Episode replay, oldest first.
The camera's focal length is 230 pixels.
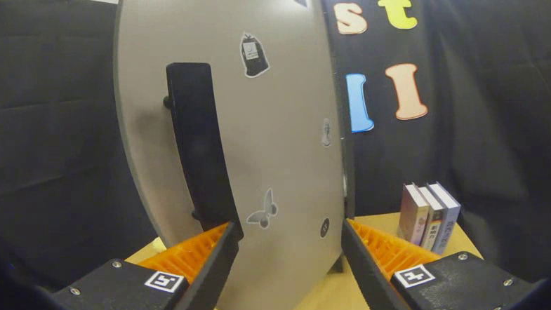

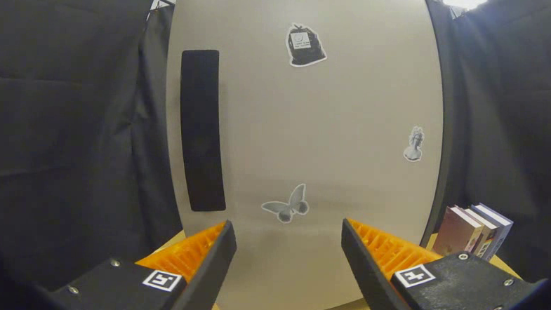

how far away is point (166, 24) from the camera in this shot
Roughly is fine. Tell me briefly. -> The depth of point (166, 24) is 947 mm.
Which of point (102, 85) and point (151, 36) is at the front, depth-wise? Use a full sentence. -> The nearer to the camera, of point (102, 85) and point (151, 36), is point (102, 85).
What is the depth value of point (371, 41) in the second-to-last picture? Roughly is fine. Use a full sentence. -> Along the camera's viewing axis, point (371, 41) in the second-to-last picture is 871 mm out.
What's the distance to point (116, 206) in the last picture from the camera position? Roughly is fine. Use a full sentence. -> The camera's distance to point (116, 206) in the last picture comes out to 801 mm.
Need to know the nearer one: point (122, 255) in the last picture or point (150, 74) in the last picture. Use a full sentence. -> Between point (150, 74) in the last picture and point (122, 255) in the last picture, the nearer to the camera turns out to be point (122, 255) in the last picture.
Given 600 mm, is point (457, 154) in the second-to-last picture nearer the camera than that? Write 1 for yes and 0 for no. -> 0
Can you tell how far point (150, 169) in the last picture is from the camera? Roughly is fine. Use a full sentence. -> Point (150, 169) in the last picture sits 953 mm from the camera.
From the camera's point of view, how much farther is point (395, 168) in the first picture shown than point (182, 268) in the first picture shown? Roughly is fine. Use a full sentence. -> Compared with point (182, 268) in the first picture shown, point (395, 168) in the first picture shown is farther from the lens by 872 mm.
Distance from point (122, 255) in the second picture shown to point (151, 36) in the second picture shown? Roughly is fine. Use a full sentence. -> From point (151, 36) in the second picture shown to point (122, 255) in the second picture shown it is 1253 mm.
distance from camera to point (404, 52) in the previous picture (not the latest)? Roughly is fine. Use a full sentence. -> In camera coordinates, point (404, 52) in the previous picture (not the latest) has a depth of 851 mm.
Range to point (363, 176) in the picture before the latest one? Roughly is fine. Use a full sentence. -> Measured from the camera, point (363, 176) in the picture before the latest one is 1005 mm away.
